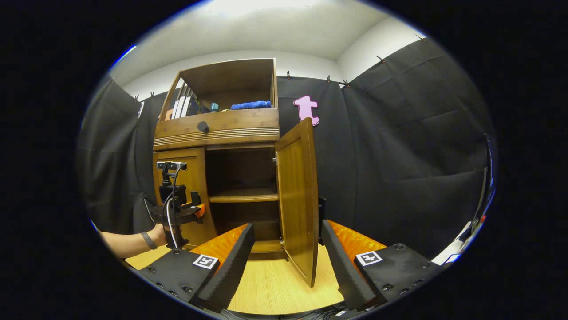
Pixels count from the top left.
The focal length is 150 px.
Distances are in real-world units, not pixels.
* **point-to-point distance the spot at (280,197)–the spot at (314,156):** 29.6 centimeters
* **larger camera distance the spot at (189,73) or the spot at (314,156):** The spot at (189,73)
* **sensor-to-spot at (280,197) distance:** 48.2 centimeters
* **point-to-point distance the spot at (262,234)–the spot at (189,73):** 113.2 centimeters
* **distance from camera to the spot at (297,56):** 168.6 centimeters
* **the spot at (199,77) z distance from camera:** 60.0 centimeters
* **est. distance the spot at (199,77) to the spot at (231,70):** 21.1 centimeters
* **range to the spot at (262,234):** 65.0 centimeters
